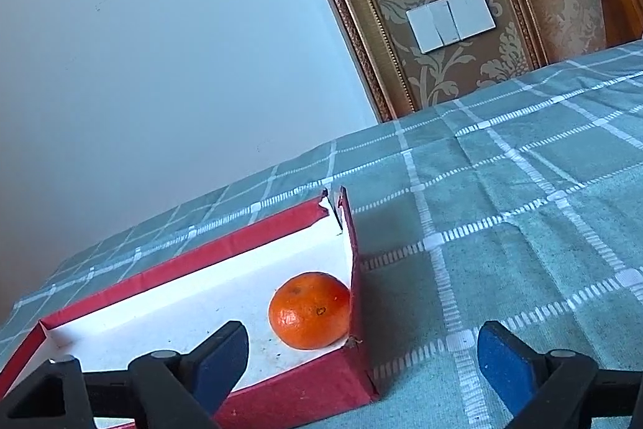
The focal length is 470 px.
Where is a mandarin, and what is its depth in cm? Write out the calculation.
Position in the image: (310, 311)
Endpoints: (310, 272), (310, 349)
Apparent span = 349 − 272 = 77 px
Actual span ≈ 4.1 cm
Distance = focal length × actual span ÷ apparent span = 470 × 4.1 ÷ 77 = 25.0 cm
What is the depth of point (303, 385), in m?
0.185
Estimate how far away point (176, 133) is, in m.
0.850
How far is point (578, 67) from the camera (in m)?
0.550
